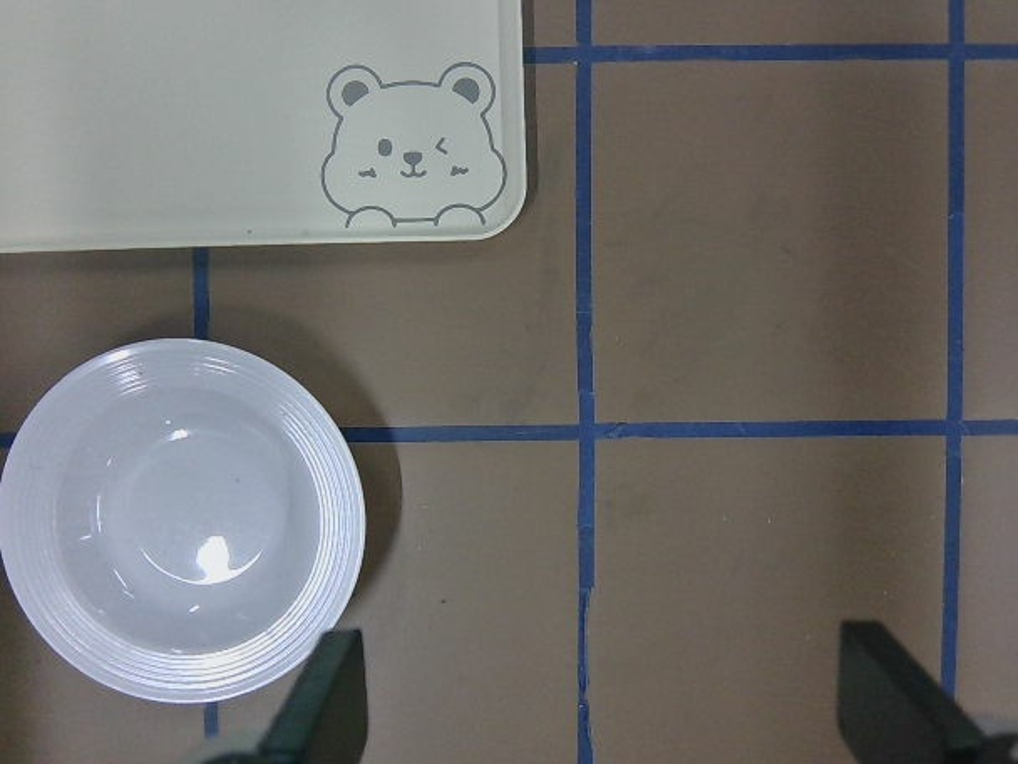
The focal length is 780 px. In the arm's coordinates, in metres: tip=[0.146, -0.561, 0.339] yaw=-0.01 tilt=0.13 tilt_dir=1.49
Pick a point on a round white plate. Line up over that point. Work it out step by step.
Round white plate: at (185, 503)
Going straight down, the gripper lands at: (556, 462)
Offset right in the image ≈ -0.237 m
Offset up in the image ≈ -0.019 m
Image right, in the arm's axes = (cos(yaw), sin(yaw)) = (cos(-0.01), sin(-0.01)) = (1.000, -0.010)
Image up, in the arm's axes = (-sin(yaw), cos(yaw)) = (0.010, 1.000)
Move = offset right × image right + offset up × image up = -0.237 × (1.000, -0.010) + (-0.019) × (0.010, 1.000) = (-0.237, -0.017) m
Goal = tip + move = (0.146, -0.561) + (-0.237, -0.017) = (-0.091, -0.578) m
Length of the move = √((-0.237)² + (-0.017)²) = 0.238 m
Lined up already (within 0.02 m)? 0.238 ≥ 0.02, so no
